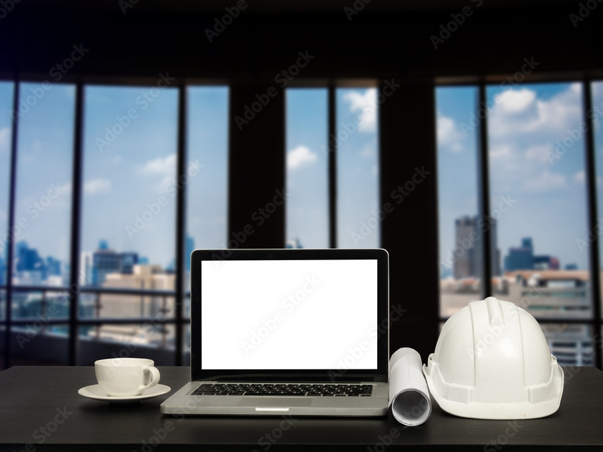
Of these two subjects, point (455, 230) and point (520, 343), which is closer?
point (520, 343)

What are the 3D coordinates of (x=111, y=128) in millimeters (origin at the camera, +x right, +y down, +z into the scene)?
(-1547, -796, 4298)

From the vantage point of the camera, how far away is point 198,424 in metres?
0.98

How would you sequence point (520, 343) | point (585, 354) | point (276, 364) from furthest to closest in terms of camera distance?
point (585, 354) > point (276, 364) > point (520, 343)

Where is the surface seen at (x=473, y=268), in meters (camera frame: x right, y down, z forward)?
(1.37, 0.34, 4.12)

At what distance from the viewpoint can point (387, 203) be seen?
13.5ft

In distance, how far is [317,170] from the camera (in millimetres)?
4276

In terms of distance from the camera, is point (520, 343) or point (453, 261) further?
point (453, 261)

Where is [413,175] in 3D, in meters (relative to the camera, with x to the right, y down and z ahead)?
(0.88, -0.40, 4.09)

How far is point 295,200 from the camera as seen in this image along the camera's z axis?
13.9 feet

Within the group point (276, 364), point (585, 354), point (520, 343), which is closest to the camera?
point (520, 343)

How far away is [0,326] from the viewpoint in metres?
4.16

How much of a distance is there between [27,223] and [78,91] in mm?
1132

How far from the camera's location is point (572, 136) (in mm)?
4046

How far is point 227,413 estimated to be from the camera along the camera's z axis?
1.02 m

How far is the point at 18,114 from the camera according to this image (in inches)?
168

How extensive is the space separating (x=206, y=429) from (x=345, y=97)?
12.1ft

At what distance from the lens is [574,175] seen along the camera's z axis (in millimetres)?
4031

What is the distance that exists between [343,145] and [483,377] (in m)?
3.43

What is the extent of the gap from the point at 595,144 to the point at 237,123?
2.81 metres

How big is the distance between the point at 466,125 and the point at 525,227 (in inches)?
36.7

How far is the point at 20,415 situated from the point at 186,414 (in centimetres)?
33

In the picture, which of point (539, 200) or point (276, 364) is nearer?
point (276, 364)
